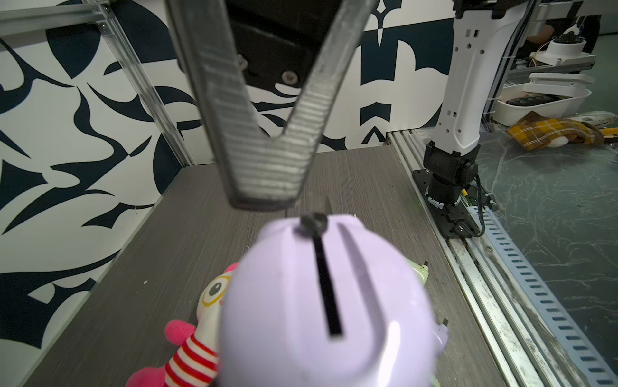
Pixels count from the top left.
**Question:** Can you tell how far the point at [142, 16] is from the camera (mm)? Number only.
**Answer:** 558

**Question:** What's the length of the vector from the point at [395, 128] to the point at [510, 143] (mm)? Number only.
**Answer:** 319

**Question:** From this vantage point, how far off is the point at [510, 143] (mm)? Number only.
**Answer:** 621

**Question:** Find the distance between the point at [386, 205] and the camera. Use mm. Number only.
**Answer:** 515

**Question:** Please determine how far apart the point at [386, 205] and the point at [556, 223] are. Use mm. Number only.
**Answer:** 319

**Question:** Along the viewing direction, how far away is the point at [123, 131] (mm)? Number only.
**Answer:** 580

